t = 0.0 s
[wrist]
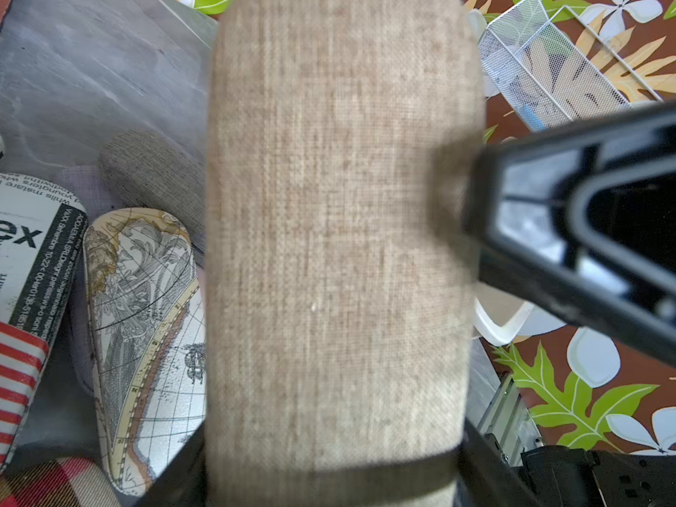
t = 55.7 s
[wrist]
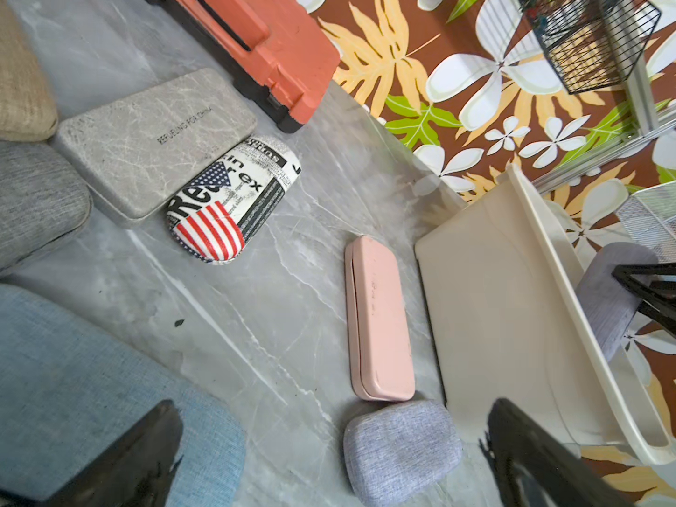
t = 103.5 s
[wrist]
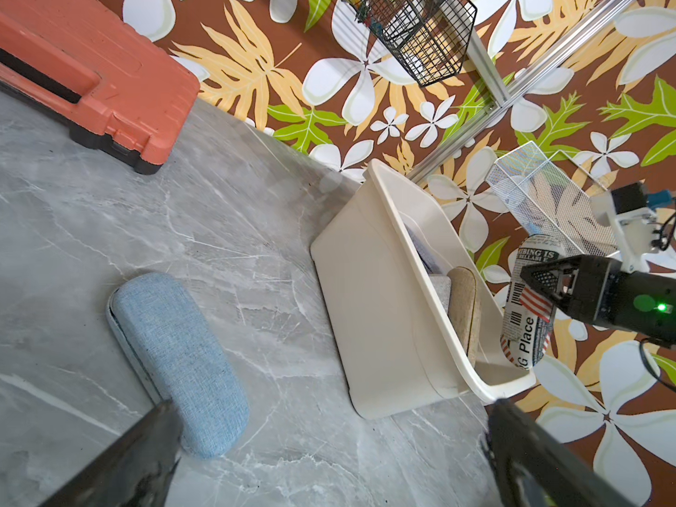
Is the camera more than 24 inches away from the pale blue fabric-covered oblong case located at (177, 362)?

No.

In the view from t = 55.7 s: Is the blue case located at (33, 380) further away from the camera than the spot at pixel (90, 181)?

No.

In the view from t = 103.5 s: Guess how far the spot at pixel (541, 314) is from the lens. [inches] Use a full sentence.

The camera is separated from the spot at pixel (541, 314) by 14.4 inches.

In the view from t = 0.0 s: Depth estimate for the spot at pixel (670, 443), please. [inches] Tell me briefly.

The spot at pixel (670, 443) sits 20.9 inches from the camera.

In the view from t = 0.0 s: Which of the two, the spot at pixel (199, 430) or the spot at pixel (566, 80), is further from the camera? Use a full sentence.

As for the spot at pixel (199, 430) and the spot at pixel (566, 80), the farther away is the spot at pixel (566, 80).

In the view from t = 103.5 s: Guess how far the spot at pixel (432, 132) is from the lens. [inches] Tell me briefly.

The depth of the spot at pixel (432, 132) is 33.3 inches.

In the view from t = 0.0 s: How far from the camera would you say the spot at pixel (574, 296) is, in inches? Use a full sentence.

From the lens, the spot at pixel (574, 296) is about 2.2 inches away.

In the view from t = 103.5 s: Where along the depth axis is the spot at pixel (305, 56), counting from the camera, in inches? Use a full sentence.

By my estimate, the spot at pixel (305, 56) is 22.7 inches from the camera.

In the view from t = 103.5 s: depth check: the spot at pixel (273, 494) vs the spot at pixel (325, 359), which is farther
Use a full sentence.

Checking the spot at pixel (273, 494) against the spot at pixel (325, 359), the farther from the camera turns out to be the spot at pixel (325, 359).

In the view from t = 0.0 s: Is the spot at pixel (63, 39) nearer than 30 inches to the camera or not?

Yes.

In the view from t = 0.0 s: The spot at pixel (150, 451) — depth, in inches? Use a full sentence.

The distance from the camera to the spot at pixel (150, 451) comes out to 6.9 inches.

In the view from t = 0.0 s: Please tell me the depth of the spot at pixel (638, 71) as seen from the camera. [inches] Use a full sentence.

The camera sees the spot at pixel (638, 71) at a depth of 20.0 inches.

